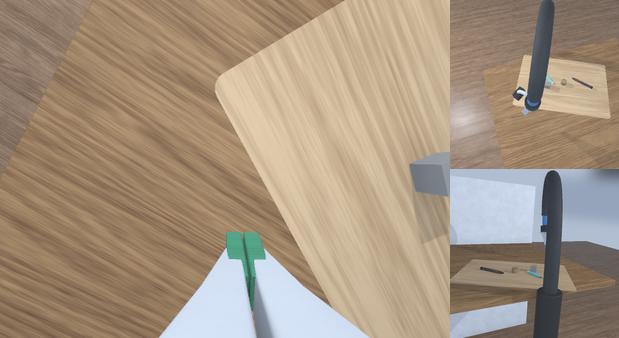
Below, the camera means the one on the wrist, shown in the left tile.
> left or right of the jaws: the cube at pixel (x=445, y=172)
right
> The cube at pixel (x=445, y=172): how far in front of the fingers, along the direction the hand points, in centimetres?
about 7.2 centimetres
